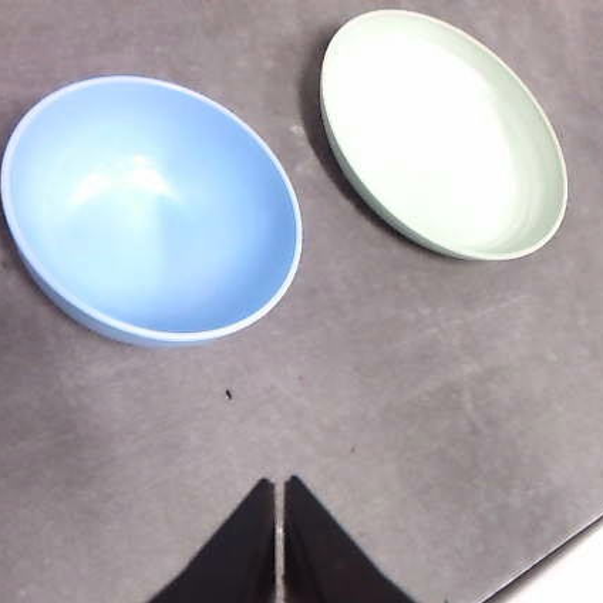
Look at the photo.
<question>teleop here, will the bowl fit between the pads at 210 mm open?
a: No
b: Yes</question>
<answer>b</answer>
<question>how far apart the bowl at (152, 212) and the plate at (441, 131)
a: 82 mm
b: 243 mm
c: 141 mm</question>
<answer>b</answer>
